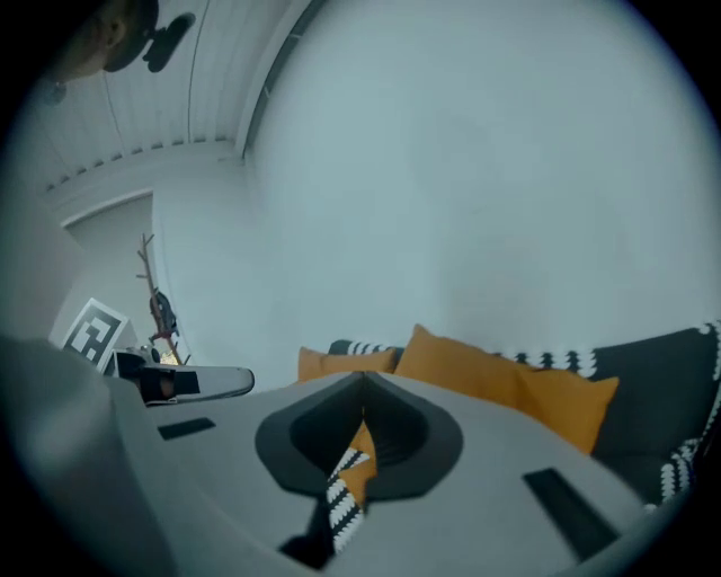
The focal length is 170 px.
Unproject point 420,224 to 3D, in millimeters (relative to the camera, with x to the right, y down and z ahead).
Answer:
(162, -172, 446)

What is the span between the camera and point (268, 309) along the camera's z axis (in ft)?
4.978

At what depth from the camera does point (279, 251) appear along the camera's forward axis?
1.126 meters

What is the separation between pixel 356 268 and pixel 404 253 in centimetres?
23.2

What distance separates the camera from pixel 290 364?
1.517 metres

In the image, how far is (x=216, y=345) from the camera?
1.190 metres

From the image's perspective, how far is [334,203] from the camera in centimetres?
66.6

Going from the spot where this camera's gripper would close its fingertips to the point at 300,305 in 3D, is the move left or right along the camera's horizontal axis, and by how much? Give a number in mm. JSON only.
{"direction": "left", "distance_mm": 422}

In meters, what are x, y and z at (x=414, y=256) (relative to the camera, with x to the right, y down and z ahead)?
(0.152, -0.090, 0.489)

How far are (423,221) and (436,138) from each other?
22.8 centimetres

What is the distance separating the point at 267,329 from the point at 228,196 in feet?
4.854

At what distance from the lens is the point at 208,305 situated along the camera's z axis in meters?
1.216

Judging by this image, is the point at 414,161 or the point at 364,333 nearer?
the point at 414,161

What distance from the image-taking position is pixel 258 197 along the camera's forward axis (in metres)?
1.254

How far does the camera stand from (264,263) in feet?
5.137

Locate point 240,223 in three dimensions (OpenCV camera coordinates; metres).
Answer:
(-1.254, -0.649, 1.482)

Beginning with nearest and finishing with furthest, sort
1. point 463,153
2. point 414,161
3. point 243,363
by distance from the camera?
1. point 463,153
2. point 414,161
3. point 243,363

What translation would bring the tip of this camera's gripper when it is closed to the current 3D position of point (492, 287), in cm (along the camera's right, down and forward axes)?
(31.8, -5.0, 24.4)

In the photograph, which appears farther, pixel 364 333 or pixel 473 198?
pixel 364 333

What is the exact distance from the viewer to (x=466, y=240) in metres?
0.370

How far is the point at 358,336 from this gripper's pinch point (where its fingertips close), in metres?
0.700

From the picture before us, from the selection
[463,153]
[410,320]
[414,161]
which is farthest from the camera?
[410,320]

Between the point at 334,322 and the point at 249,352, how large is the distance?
1068 mm

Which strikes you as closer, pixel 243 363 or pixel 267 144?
pixel 267 144

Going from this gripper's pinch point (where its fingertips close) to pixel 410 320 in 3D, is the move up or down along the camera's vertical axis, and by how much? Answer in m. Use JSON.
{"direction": "down", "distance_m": 0.061}

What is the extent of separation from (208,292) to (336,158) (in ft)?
5.051

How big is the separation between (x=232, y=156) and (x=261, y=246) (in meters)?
1.220
